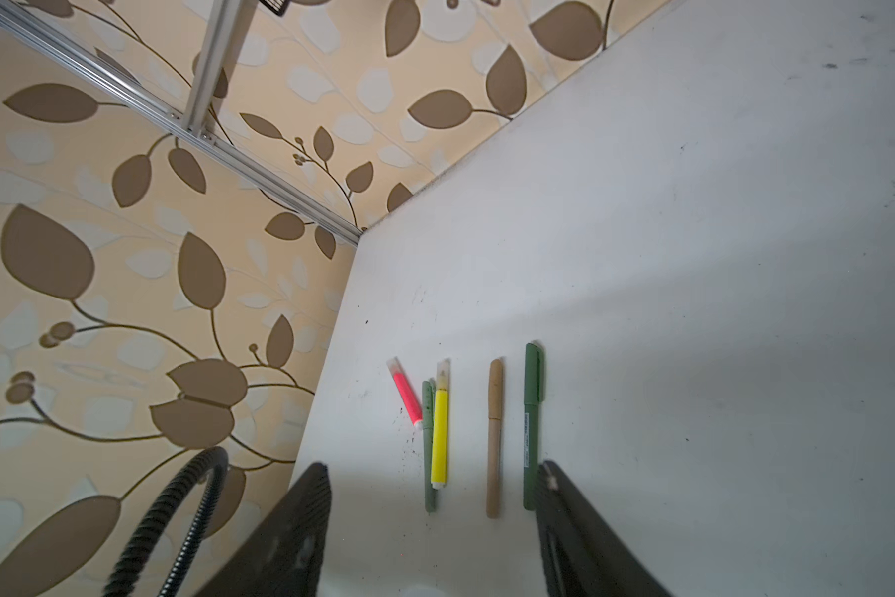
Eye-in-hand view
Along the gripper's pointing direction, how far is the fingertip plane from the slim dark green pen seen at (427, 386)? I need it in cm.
The along-axis distance from the fingertips to the slim dark green pen seen at (427, 386) works out to 27.7 centimeters.
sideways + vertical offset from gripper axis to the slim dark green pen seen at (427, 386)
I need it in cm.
To center the slim dark green pen seen at (427, 386) on the tool axis, the gripper moves 0.2 centimeters left and 20.9 centimeters down.
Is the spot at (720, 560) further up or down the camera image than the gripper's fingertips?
In the camera image, the spot at (720, 560) appears further down.
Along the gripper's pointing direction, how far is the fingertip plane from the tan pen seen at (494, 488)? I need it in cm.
The along-axis distance from the fingertips to the tan pen seen at (494, 488) works out to 14.3 centimeters.
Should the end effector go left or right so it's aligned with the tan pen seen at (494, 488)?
Relative to the end effector, the tan pen seen at (494, 488) falls on the right.
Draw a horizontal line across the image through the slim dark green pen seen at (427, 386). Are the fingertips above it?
No.
